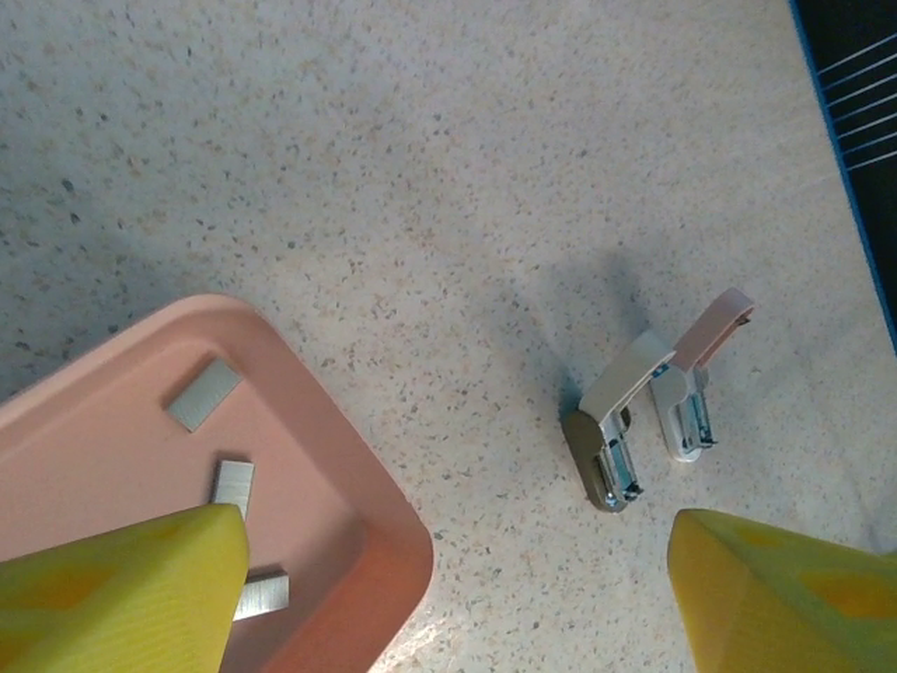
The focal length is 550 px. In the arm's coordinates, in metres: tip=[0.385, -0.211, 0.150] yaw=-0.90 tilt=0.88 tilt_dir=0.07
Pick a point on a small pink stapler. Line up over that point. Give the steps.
Small pink stapler: pixel (677, 391)
Spot straight below the gripper: (252, 491)
Gap right in the picture ~ 0.240 m
Gap up in the picture ~ 0.052 m
Picture right, in the arm's axes = (cos(yaw), sin(yaw)) = (cos(-0.90), sin(-0.90)) = (0.622, -0.783)
Picture up, in the arm's axes = (-sin(yaw), cos(yaw)) = (0.783, 0.622)
Move = gap right * picture right + gap up * picture up = 0.240 * (0.622, -0.783) + 0.052 * (0.783, 0.622) = (0.190, -0.156) m
Target = tip + move = (0.385, -0.211) + (0.190, -0.156) = (0.575, -0.367) m
Length of the move = sqrt(0.190**2 + (-0.156)**2) = 0.246 m
Lined up before the move (within 0.02 m)? 0.246 >= 0.02, so no
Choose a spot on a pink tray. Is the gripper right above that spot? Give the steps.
Pink tray: pixel (94, 456)
Spot straight below the gripper: (252, 491)
Gap right in the picture ~ -0.052 m
Gap up in the picture ~ 0.012 m
Picture right, in the arm's axes = (cos(yaw), sin(yaw)) = (cos(-0.90), sin(-0.90)) = (0.622, -0.783)
Picture up, in the arm's axes = (-sin(yaw), cos(yaw)) = (0.783, 0.622)
Move = gap right * picture right + gap up * picture up = -0.052 * (0.622, -0.783) + 0.012 * (0.783, 0.622) = (-0.023, 0.048) m
Target = tip + move = (0.385, -0.211) + (-0.023, 0.048) = (0.362, -0.163) m
Length of the move = sqrt((-0.023)**2 + 0.048**2) = 0.053 m
Lined up (within 0.02 m)? 0.053 >= 0.02, so no
